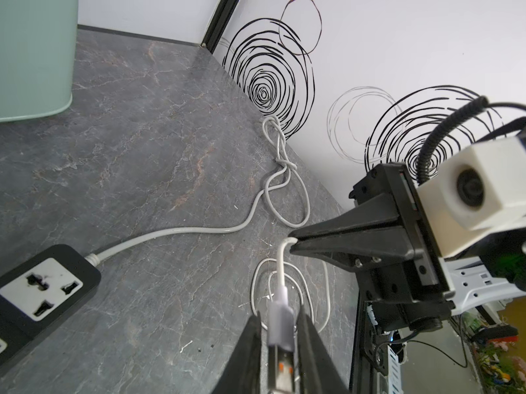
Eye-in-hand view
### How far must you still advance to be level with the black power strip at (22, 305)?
0.05 metres

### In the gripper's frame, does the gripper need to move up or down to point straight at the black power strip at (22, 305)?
Down

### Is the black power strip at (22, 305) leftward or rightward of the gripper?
Left

